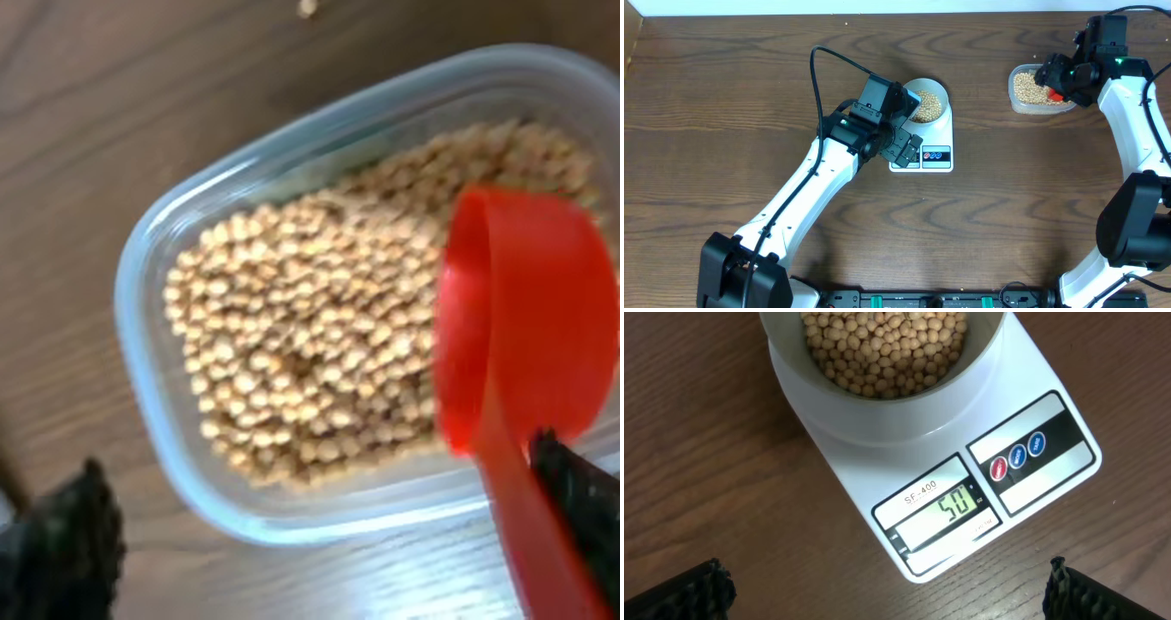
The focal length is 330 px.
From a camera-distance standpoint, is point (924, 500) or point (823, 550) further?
point (823, 550)

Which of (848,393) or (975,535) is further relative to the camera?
(975,535)

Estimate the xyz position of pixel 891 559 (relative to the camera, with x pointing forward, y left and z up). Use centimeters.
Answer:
(23.1, 0.5, -6.6)

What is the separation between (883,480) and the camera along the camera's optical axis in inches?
8.25

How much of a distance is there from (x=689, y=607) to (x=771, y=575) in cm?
16.8

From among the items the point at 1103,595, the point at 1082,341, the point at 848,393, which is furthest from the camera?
the point at 1082,341

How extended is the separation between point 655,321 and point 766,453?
131 millimetres

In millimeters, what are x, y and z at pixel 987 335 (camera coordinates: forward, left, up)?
(157, -43, 62)

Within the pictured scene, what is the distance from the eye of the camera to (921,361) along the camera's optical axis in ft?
0.604

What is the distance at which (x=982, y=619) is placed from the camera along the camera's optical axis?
0.749 feet

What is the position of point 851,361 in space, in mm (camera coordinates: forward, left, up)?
(182, 26, 58)

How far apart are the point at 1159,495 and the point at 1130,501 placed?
20 millimetres

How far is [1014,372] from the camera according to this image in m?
0.210

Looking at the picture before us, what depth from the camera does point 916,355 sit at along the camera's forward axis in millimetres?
184

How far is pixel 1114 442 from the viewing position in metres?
0.229

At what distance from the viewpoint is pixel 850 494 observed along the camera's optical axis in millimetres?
210

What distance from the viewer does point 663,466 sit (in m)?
0.238

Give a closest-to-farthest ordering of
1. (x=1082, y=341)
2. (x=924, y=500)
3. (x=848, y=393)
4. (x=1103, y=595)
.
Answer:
(x=1103, y=595), (x=848, y=393), (x=924, y=500), (x=1082, y=341)

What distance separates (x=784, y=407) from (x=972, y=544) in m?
0.162

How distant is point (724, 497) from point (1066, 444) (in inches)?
9.33

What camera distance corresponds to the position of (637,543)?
0.236 m

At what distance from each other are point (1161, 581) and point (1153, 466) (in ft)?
0.260
